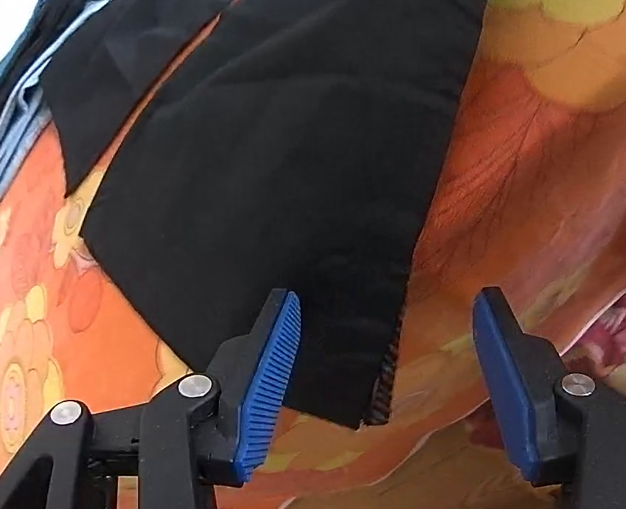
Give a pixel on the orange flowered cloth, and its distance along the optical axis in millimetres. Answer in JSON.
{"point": [616, 76], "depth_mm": 101}
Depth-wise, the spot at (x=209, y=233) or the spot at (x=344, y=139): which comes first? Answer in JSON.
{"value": "spot at (x=344, y=139)"}
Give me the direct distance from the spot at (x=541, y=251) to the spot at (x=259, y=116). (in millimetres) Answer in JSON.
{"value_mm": 125}
